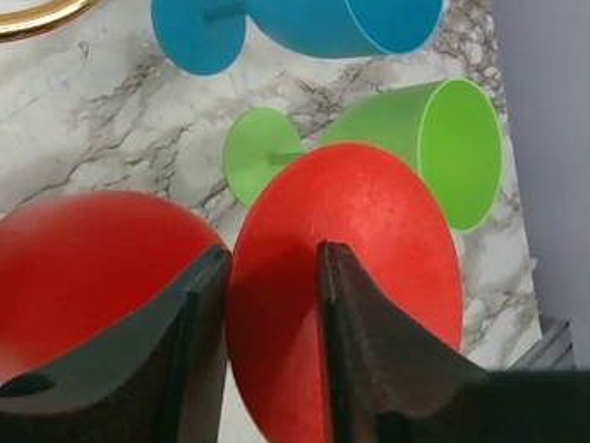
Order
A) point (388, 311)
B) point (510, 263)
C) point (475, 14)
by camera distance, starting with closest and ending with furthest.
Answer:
point (388, 311) < point (475, 14) < point (510, 263)

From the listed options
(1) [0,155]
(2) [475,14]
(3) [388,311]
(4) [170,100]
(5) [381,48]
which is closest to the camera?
(3) [388,311]

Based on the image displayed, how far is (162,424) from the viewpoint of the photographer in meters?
0.08

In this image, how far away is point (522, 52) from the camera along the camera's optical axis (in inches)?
28.46

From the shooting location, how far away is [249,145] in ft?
1.54

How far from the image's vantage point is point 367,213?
15.3 cm

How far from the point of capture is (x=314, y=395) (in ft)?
0.45

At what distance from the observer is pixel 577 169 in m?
0.73

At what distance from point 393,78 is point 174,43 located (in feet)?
0.74

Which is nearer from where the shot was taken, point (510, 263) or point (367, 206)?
point (367, 206)

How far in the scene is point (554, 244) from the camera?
30.71 inches

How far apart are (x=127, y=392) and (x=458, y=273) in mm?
117

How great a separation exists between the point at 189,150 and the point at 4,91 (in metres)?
0.12

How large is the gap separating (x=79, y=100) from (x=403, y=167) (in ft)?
0.90

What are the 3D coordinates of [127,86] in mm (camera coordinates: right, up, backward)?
(-102, 82, -406)

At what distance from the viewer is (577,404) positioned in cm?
3.3

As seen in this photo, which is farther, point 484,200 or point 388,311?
point 484,200

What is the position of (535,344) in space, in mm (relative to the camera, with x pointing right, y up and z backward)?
(276, -140, -776)

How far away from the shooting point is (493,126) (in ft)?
1.27

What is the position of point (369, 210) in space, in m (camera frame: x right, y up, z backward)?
(0.017, 0.003, -0.154)

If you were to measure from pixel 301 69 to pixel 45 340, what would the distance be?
33.8 cm

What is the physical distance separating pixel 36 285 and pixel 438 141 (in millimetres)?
263

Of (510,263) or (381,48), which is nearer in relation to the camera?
(381,48)
